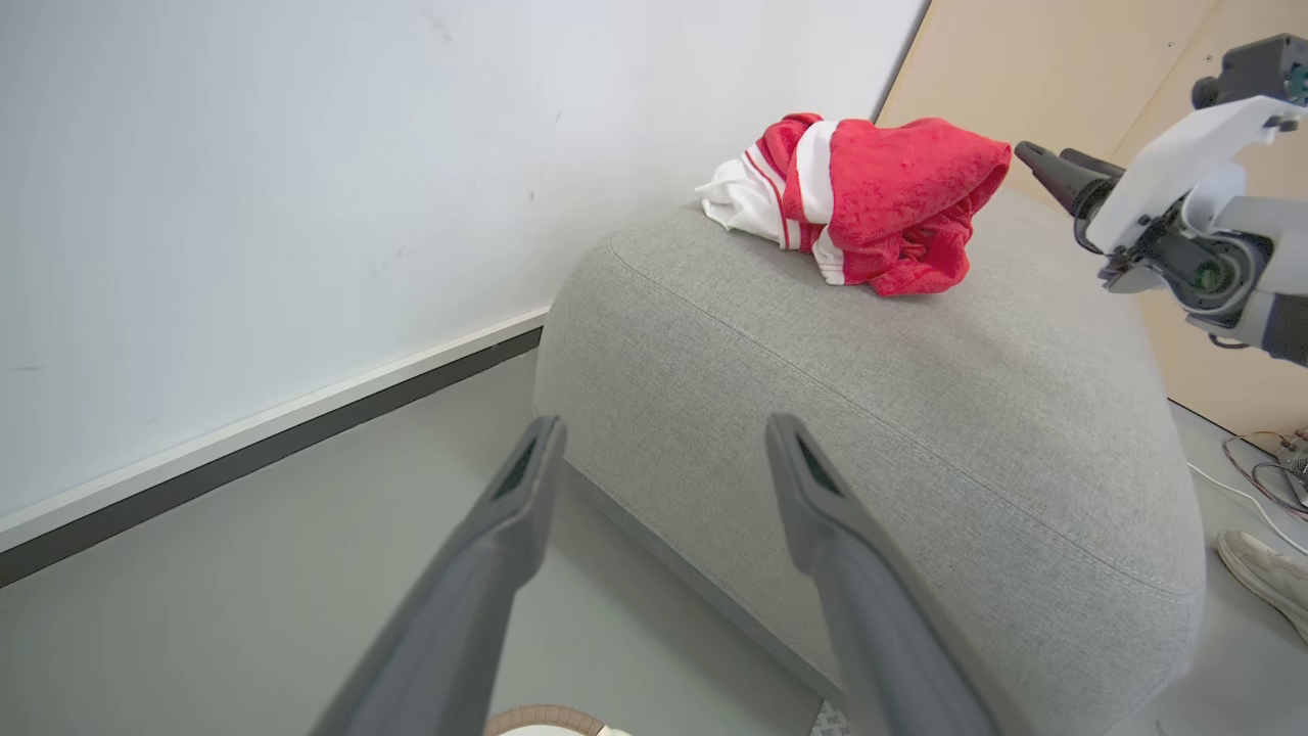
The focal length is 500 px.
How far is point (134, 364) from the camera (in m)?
0.397
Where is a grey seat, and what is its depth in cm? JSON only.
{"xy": [920, 410], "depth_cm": 34.5}
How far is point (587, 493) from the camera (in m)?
0.547
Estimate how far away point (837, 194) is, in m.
0.380
